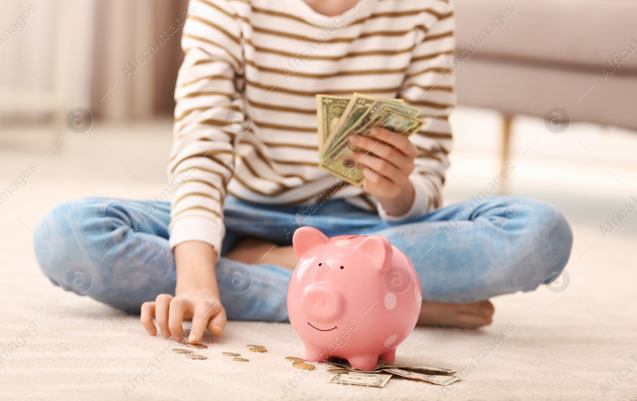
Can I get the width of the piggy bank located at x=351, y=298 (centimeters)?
15 centimeters.
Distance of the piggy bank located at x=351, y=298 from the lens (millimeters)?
1066 millimeters.
